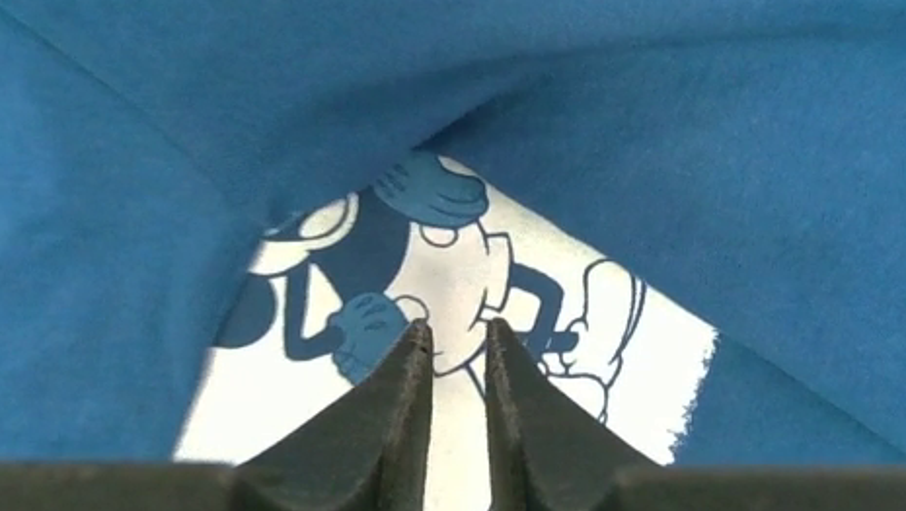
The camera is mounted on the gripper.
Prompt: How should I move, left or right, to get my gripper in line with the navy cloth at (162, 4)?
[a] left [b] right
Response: a

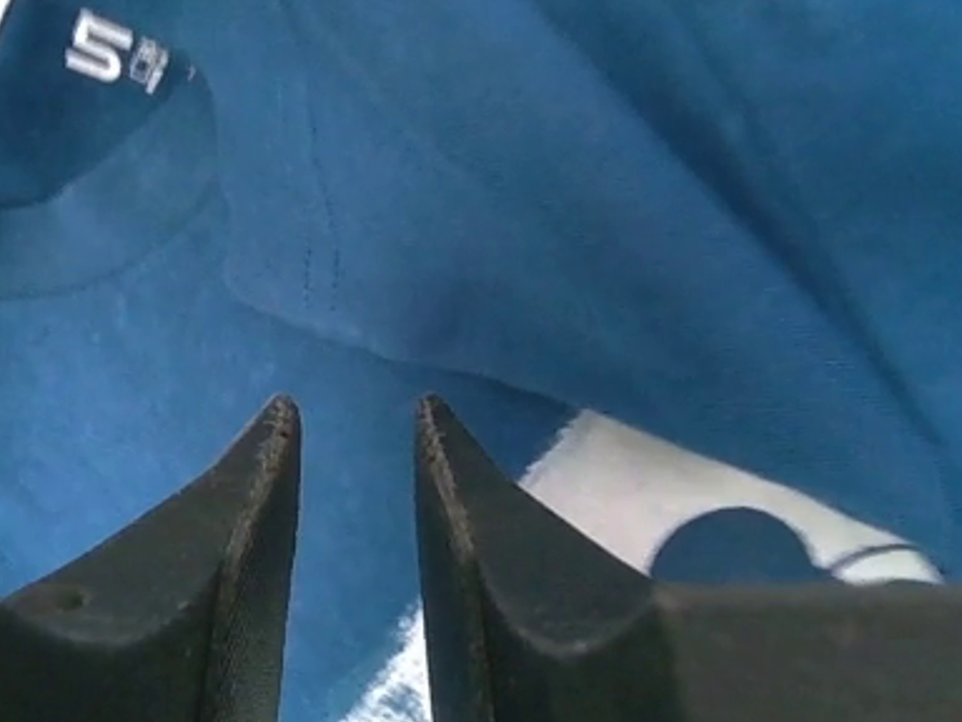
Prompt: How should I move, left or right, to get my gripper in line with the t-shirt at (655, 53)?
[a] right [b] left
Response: a

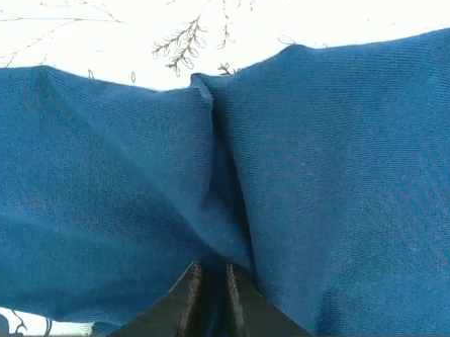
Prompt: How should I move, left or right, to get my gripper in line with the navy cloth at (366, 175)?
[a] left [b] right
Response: b

